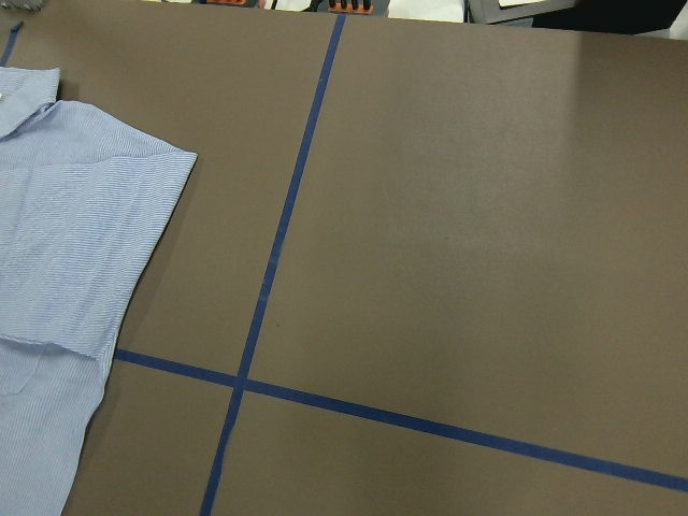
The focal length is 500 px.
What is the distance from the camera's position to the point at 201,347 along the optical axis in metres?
0.46

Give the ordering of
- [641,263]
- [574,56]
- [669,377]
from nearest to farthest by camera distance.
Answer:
[669,377], [641,263], [574,56]

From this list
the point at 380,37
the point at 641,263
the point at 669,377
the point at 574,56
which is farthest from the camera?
the point at 380,37

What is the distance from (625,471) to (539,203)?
228 mm

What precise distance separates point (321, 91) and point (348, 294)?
21.8 centimetres

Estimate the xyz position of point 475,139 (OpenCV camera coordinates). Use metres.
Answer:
(0.125, -0.113, 0.478)

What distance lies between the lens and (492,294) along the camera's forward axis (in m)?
0.43

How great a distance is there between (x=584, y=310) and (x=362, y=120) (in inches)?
10.68

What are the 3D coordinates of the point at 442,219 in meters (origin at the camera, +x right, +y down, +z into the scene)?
(0.090, -0.034, 0.460)

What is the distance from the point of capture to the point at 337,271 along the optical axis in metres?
0.46

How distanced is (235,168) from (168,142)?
86 mm

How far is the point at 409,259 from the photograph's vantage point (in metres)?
0.45

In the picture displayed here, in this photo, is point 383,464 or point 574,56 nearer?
point 383,464

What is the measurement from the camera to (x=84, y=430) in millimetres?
447

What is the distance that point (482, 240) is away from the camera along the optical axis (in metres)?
0.45

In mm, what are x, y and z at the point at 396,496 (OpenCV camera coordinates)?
(41, 192, 399)

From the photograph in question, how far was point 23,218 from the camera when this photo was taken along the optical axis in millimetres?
529

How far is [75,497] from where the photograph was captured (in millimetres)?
437

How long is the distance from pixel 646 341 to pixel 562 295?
7.3cm

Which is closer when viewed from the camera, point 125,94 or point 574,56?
point 574,56

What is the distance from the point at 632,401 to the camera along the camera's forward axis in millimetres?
394

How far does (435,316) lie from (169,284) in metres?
0.26
